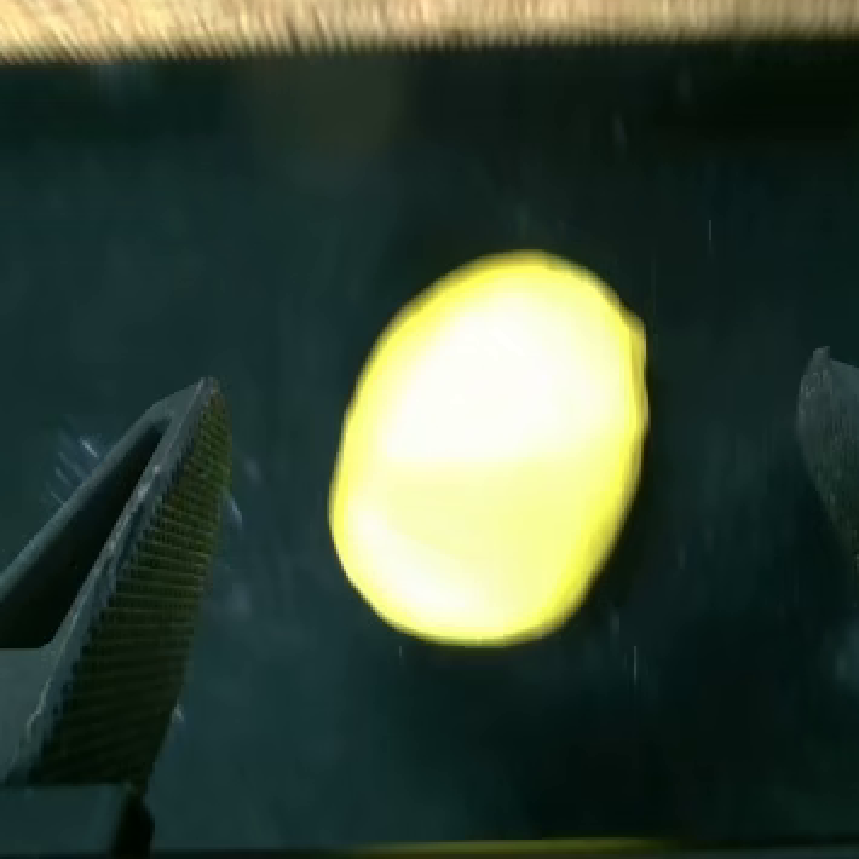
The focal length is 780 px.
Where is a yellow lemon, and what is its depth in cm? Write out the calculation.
Position in the image: (489, 463)
Endpoints: (353, 402), (633, 495)
Size in pixels = sqrt((633 - 353)**2 + (495 - 402)**2) = 295 px
True size ~ 5.5 cm
Distance from the camera = focal length * true size / size in pixels = 780 * 5.5 / 295 = 14.5 cm
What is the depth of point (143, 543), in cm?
9.4
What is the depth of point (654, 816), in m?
0.195
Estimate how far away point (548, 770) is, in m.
0.196
